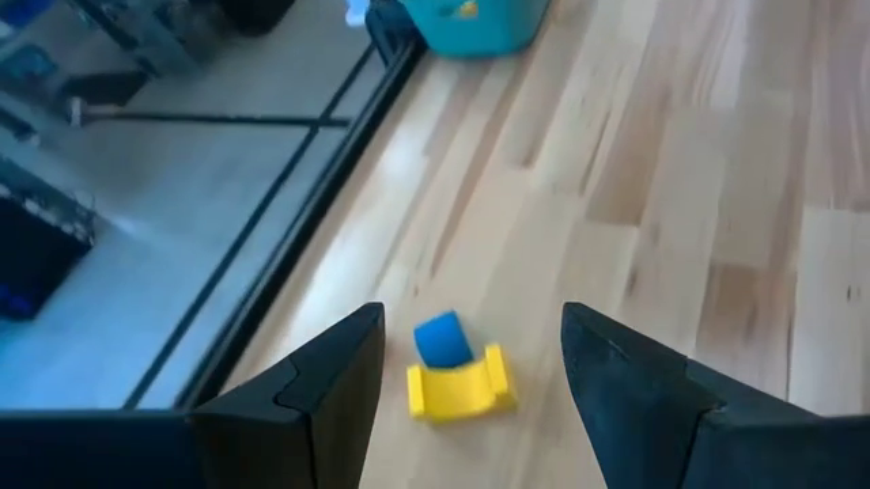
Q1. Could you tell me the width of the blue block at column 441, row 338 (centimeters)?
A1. about 3.3 centimeters

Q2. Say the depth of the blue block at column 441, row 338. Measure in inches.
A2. about 11.3 inches

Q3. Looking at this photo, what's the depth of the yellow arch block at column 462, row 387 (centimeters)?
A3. about 27.4 centimeters

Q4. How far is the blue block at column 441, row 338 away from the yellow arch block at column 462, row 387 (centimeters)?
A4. about 3.4 centimeters

